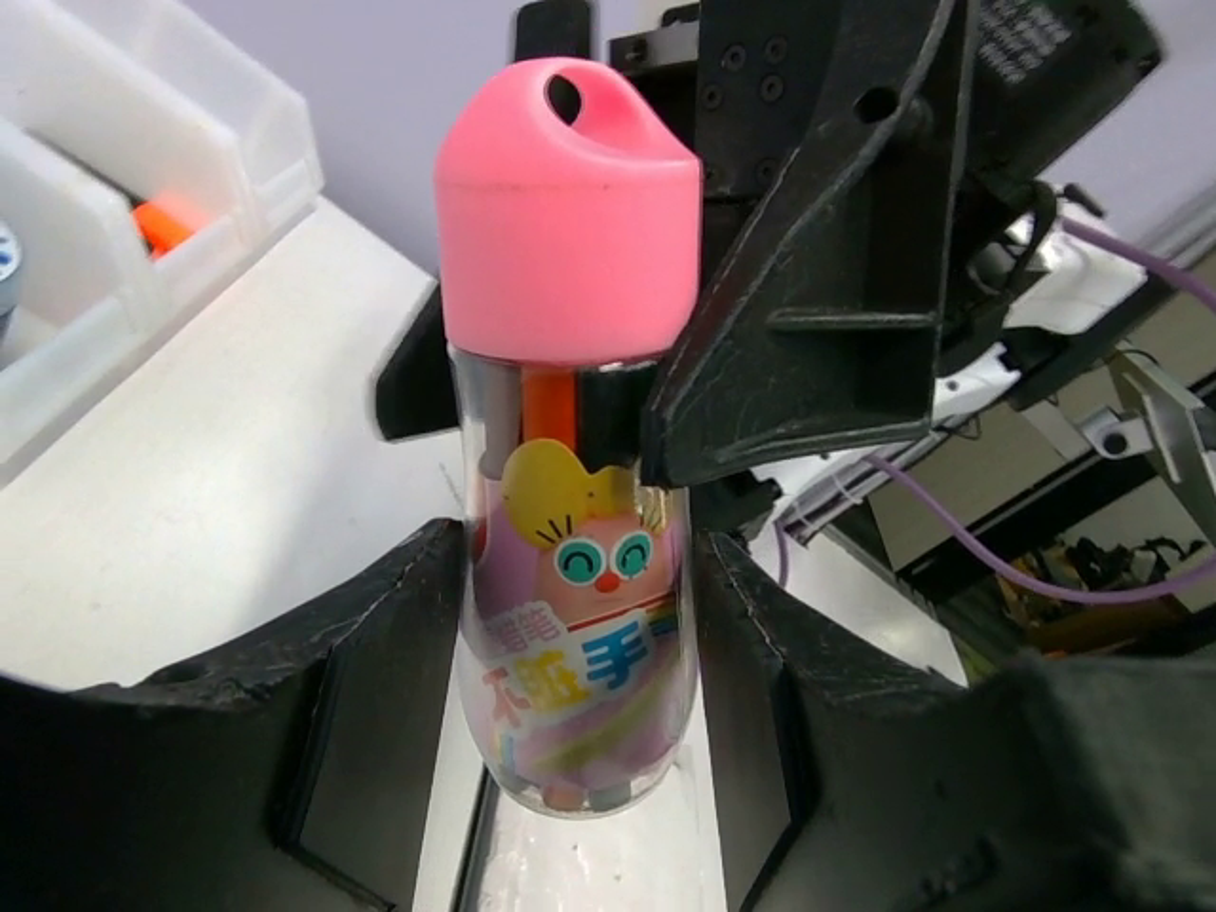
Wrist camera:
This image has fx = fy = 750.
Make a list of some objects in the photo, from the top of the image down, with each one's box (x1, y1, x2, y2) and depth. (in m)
white plastic bin: [0, 0, 321, 486]; 0.430 m
orange object: [133, 201, 194, 258]; 0.456 m
silver round object: [0, 220, 23, 342]; 0.308 m
orange object: [522, 367, 578, 450]; 0.118 m

